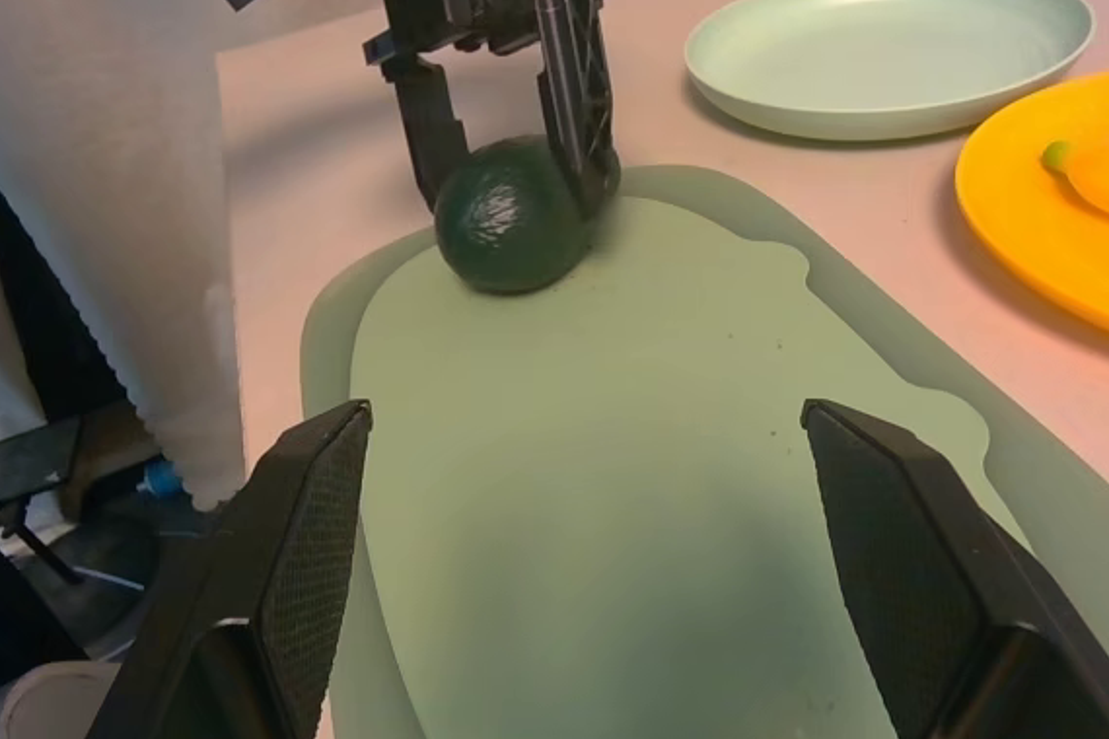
**Is the avocado @ (514, 232) more than 0.03 m wide, edge to edge?**
Yes

